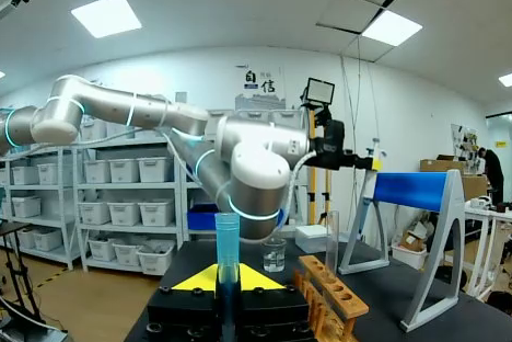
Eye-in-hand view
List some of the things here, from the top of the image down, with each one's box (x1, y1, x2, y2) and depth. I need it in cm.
- white storage bin: [138, 157, 172, 183]; 207.5 cm
- white storage bin: [109, 159, 139, 183]; 208.8 cm
- white storage bin: [37, 159, 71, 185]; 200.0 cm
- white storage bin: [84, 160, 110, 183]; 208.9 cm
- white storage bin: [139, 198, 175, 226]; 207.1 cm
- white storage bin: [80, 202, 110, 225]; 202.4 cm
- white storage bin: [108, 202, 140, 226]; 206.2 cm
- white storage bin: [34, 228, 62, 251]; 213.1 cm
- cardboard box: [399, 230, 424, 252]; 179.8 cm
- white storage bin: [114, 237, 147, 267]; 202.9 cm
- white storage bin: [89, 237, 116, 261]; 209.5 cm
- white storage bin: [137, 240, 175, 275]; 190.5 cm
- white storage bin: [392, 244, 428, 270]; 165.0 cm

